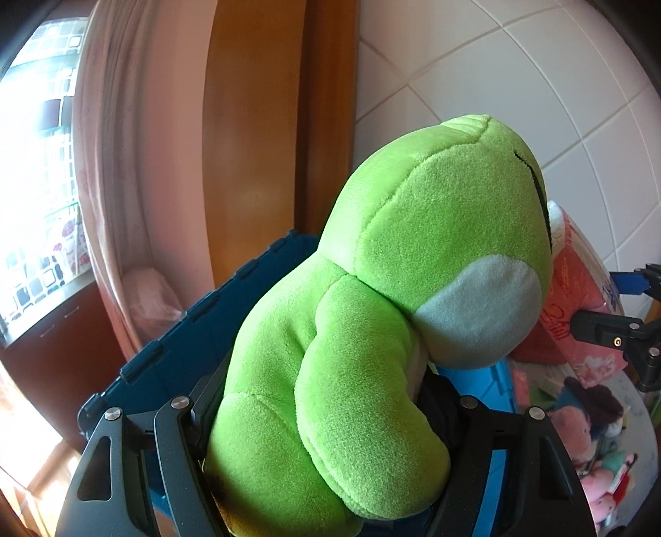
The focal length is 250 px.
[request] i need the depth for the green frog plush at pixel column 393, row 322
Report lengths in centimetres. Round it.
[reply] 7 cm
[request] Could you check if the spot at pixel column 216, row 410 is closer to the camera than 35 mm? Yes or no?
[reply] no
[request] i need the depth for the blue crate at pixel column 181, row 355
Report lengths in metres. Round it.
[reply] 0.27 m
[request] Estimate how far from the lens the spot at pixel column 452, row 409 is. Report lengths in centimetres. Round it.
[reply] 7 cm
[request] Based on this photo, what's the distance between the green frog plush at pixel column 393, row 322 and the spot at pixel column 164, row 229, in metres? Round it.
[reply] 1.23 m
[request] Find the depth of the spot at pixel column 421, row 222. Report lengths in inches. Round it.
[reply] 3 in
